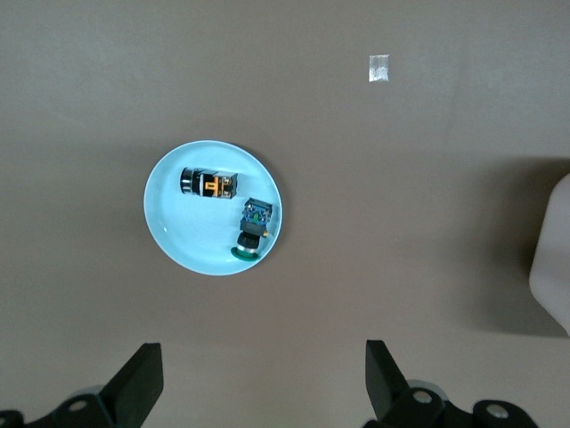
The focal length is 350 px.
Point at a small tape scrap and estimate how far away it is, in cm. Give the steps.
Position in the image: (379, 68)
Opposite edges: (378, 55), (378, 81)
Span in pixels = 81 - 55 = 26 px
Actual span ≈ 2.9 cm
Distance = focal length * actual span / span in pixels = 350 * 2.9 / 26 = 39.0 cm
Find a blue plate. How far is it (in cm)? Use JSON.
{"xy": [178, 236], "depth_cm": 48.4}
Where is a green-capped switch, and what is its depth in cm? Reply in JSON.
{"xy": [254, 227], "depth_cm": 44.6}
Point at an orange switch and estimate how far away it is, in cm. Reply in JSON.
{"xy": [206, 184], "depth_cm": 42.7}
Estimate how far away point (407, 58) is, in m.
0.404
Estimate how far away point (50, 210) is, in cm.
49.0
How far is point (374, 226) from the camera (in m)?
0.467
